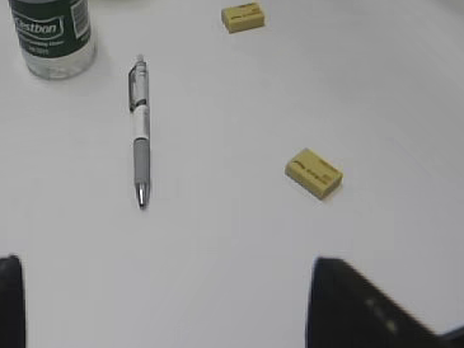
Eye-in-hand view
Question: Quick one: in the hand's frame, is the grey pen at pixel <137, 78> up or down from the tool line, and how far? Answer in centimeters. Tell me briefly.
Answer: Shift 6.2cm down.

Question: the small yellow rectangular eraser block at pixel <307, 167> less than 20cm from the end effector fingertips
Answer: No.

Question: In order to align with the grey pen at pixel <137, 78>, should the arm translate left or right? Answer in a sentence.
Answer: Relative to the gripper, the grey pen at pixel <137, 78> is on the left.

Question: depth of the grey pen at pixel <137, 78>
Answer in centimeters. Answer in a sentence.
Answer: From the lens, the grey pen at pixel <137, 78> is about 49.2cm away.

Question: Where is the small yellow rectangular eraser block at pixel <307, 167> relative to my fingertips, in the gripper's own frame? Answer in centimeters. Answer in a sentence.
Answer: It's 10.2cm to the right, 10.1cm down and 29.1cm forward in the gripper's frame.

